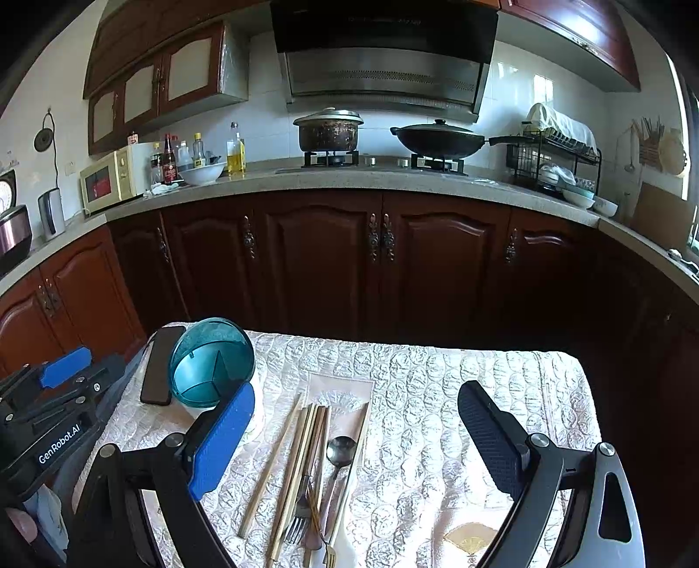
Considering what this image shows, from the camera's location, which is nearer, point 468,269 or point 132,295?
point 468,269

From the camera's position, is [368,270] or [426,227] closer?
[426,227]

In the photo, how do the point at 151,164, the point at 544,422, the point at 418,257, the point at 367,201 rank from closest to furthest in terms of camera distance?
1. the point at 544,422
2. the point at 367,201
3. the point at 418,257
4. the point at 151,164

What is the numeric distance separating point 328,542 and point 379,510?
0.240ft

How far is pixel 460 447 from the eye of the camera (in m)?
0.320

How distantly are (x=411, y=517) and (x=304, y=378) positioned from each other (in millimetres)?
261

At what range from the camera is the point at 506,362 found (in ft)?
1.277

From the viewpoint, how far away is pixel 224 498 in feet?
0.821

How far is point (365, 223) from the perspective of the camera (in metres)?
0.768

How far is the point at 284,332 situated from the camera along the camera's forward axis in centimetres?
102.6

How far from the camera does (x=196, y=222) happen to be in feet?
2.614

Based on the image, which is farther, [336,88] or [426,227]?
[336,88]

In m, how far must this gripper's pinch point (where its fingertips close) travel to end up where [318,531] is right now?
0.233

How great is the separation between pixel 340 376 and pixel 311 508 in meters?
0.204

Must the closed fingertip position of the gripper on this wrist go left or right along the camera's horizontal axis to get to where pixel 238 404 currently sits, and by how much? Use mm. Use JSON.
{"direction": "left", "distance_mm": 47}

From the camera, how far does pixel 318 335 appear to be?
1.018 meters

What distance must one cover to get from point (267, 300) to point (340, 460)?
0.739 metres

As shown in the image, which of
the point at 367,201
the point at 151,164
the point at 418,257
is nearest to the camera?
the point at 367,201

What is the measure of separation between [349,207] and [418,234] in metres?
0.219

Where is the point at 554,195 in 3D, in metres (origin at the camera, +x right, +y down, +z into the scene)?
(0.874, -0.496, 0.846)

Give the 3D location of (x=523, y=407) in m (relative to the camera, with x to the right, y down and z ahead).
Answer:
(0.269, 0.153, 0.341)

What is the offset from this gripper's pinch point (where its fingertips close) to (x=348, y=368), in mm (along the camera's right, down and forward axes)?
(-6, 53, 280)

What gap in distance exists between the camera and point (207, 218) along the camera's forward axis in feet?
2.582

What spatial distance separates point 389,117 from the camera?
39.83 inches

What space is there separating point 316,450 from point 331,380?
114mm

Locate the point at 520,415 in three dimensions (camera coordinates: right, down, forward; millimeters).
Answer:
(261, 162, 336)

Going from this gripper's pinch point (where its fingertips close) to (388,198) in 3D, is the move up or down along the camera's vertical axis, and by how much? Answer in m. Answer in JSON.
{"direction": "up", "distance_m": 0.355}
